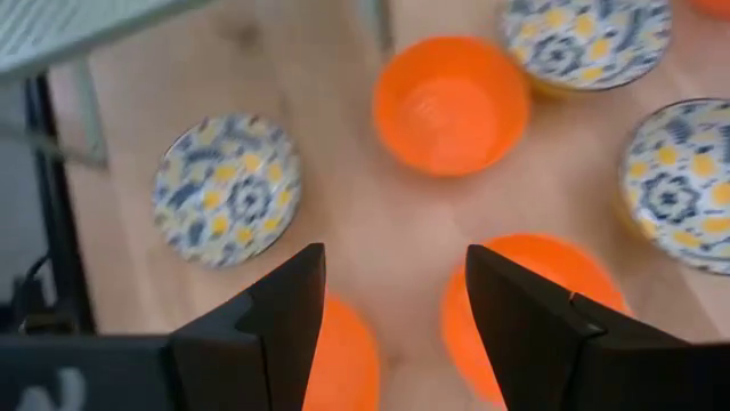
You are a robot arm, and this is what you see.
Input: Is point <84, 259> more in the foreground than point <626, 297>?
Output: No
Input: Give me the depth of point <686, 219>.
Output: Approx. 11.1 inches
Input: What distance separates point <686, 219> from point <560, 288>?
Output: Approx. 11.6 inches
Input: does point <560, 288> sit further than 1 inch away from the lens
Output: Yes
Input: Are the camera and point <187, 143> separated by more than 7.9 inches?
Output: Yes
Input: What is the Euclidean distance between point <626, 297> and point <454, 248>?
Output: Approx. 5.4 inches
